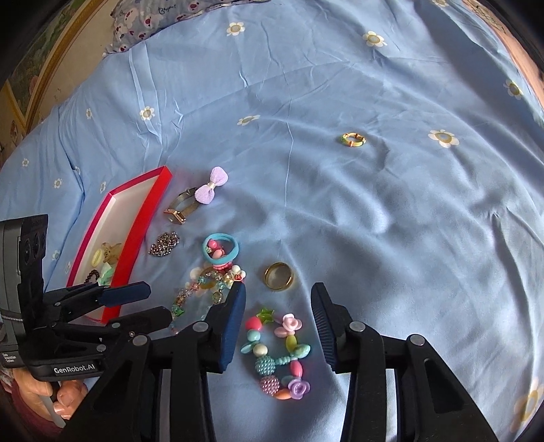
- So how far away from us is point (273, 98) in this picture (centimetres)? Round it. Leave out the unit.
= 35
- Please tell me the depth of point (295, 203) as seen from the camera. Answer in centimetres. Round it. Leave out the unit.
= 20
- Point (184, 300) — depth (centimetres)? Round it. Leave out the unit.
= 18
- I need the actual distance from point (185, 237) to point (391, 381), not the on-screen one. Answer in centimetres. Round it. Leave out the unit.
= 24
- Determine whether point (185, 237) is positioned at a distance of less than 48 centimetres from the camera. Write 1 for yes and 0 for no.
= 1
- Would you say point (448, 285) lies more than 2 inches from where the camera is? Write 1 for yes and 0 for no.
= 1
